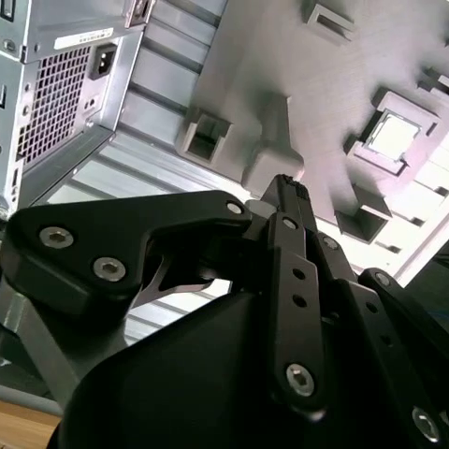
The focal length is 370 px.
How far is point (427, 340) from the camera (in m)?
0.101
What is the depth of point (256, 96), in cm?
32.0
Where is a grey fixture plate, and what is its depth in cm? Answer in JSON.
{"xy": [266, 51], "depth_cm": 30.1}
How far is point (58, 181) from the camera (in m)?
0.253
